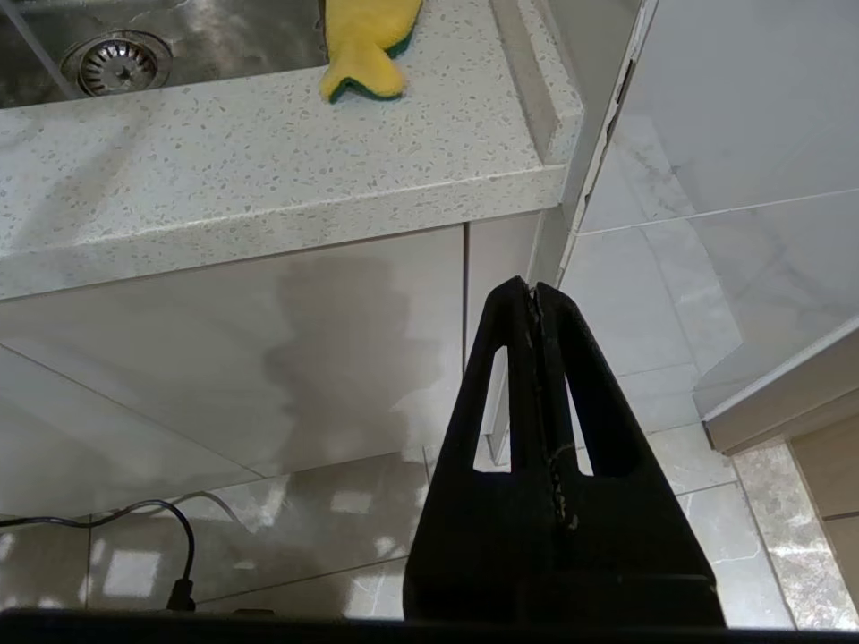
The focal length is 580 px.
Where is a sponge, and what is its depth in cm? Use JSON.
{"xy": [379, 79], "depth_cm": 30.9}
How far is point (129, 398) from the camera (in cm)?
54.5
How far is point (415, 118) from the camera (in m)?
0.320
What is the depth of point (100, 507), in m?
0.976
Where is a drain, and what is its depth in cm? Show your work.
Pixel: (121, 63)
Edge pixels: (62, 71), (170, 54)
Span in the image = √((170 − 62)² + (71 − 54)²) = 109 px
Actual span ≈ 11.3 cm
Depth = focal length × actual span ÷ span in the image = 580 × 11.3 ÷ 109 = 60.1 cm
